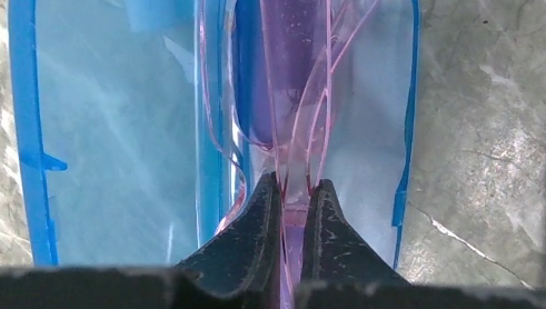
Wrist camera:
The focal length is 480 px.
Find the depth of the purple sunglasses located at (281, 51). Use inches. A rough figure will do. The purple sunglasses located at (281, 51) sits about 5 in away.
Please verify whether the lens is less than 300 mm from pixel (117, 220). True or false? true
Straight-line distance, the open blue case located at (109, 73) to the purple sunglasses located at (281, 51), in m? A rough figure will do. About 0.08 m.
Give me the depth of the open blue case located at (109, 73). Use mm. Maybe 181 mm.
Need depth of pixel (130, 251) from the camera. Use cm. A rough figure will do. Somewhere near 21 cm.
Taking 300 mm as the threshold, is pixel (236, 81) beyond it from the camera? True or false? false
